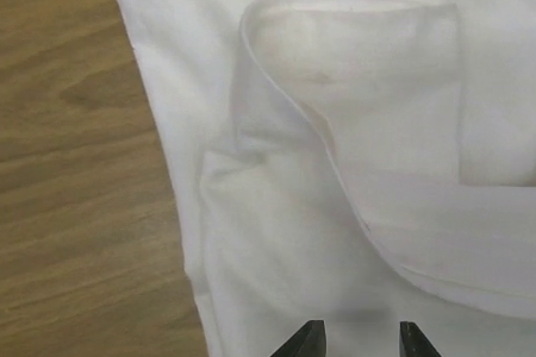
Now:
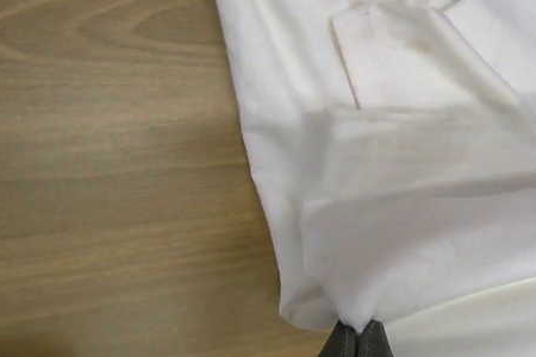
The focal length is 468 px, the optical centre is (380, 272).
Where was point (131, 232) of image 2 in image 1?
out of view
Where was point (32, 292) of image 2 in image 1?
out of view
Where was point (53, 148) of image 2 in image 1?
out of view
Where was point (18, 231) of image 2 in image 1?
out of view
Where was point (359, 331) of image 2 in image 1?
on the gripper
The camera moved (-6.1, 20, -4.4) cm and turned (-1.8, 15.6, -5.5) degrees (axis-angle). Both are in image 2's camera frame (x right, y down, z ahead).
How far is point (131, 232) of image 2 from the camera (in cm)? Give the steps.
Match in image 1: out of view, so can't triangulate
Estimated depth: about 24.1 cm
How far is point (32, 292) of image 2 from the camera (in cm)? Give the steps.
Match in image 1: out of view, so can't triangulate
Estimated depth: about 23.5 cm
